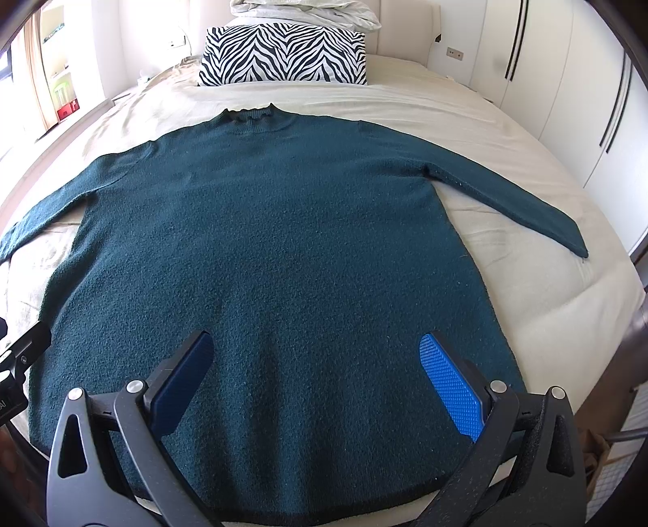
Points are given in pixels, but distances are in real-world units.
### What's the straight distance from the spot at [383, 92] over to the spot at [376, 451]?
806 mm

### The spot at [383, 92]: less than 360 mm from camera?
Nope

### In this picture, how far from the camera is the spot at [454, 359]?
80 mm

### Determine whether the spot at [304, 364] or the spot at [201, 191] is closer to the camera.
The spot at [304, 364]

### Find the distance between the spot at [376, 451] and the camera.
131 mm

